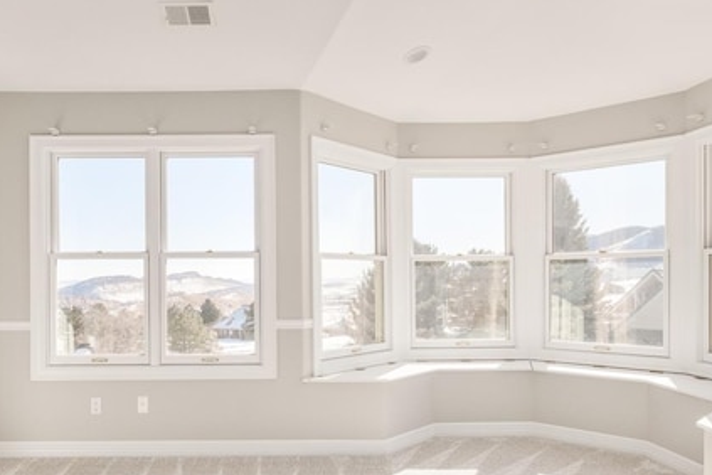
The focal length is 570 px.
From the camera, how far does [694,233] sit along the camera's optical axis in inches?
168

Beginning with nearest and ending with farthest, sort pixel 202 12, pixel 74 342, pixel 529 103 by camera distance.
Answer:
pixel 202 12, pixel 74 342, pixel 529 103

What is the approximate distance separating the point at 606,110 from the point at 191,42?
10.3 feet

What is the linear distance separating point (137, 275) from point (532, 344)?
3.21 meters

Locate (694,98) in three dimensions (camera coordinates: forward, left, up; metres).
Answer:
(4.28, -2.27, 0.93)

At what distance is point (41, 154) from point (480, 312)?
3.64 meters

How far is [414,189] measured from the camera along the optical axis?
16.1 feet

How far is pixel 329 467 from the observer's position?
145 inches

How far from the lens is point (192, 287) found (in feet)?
13.3

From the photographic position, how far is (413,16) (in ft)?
11.4

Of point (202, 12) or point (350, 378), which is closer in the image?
point (202, 12)

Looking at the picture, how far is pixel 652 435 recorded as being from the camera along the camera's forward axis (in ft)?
13.4

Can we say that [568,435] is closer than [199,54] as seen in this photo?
No

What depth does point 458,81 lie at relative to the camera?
13.9 ft

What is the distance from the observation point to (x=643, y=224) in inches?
179

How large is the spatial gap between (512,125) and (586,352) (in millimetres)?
1915

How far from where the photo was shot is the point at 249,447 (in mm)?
3874

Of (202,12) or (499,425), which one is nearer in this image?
(202,12)

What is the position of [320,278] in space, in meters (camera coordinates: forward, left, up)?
(4.17, 0.27, -0.31)

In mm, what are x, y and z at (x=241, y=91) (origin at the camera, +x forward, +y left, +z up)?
(4058, 823, 1029)

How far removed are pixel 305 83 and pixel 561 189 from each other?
2.30 m

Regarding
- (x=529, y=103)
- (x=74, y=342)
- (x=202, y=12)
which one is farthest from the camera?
(x=529, y=103)

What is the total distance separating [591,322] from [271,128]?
9.55 ft
